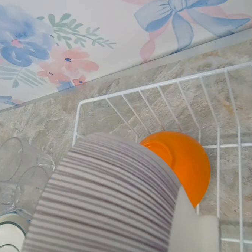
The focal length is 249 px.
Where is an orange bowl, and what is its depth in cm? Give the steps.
Position in the image: (191, 161)
Opposite edges: (160, 132), (207, 187)
Size in the image = √((207 − 160)² + (187 − 132)²) = 72 px
Actual size ≈ 9.0 cm
Depth = focal length × actual size / size in the image = 249 × 9.0 / 72 = 31.1 cm
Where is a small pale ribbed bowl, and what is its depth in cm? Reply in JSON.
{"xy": [98, 236], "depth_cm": 7.6}
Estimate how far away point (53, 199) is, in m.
0.079
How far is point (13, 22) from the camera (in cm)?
43.7
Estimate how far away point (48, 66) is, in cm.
54.2
